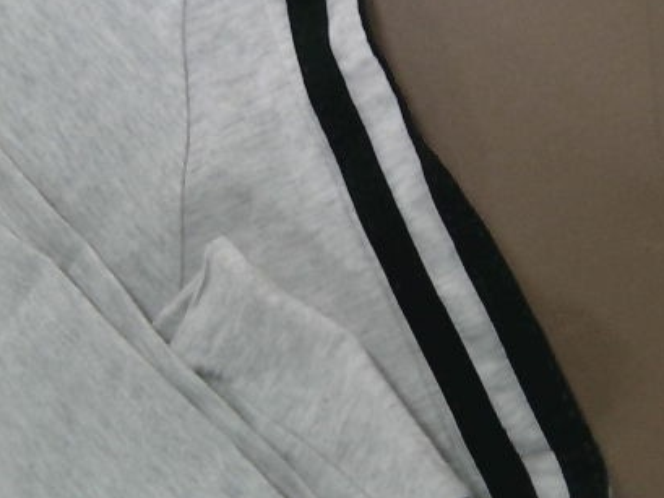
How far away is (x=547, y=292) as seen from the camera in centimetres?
20.0

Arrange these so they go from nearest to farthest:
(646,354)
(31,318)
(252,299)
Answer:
(646,354)
(252,299)
(31,318)

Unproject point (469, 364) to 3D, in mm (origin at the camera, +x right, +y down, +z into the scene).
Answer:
(37, 31, 204)

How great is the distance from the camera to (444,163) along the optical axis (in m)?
0.205

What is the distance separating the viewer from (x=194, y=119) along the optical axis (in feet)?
0.733

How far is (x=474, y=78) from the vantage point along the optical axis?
0.660 ft

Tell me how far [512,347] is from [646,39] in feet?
0.286

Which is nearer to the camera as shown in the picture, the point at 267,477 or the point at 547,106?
the point at 547,106

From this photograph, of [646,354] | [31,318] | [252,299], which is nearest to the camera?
[646,354]

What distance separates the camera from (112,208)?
23.3 cm

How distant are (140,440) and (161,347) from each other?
29 mm

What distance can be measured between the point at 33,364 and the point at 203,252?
69mm

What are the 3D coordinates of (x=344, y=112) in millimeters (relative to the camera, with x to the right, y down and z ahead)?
(4, -39, 210)

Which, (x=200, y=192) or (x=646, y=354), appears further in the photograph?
(x=200, y=192)

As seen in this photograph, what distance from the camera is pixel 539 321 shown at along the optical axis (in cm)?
20.1

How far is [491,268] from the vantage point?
20.2cm

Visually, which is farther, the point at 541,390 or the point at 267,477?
the point at 267,477

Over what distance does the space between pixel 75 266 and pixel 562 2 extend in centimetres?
16.3

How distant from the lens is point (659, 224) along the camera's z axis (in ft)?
0.627

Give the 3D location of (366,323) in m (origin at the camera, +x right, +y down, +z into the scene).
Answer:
(0.010, 0.021, 0.213)

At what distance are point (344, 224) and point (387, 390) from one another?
47 mm

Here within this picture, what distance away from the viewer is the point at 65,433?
240 millimetres

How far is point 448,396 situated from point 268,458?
5.6 cm
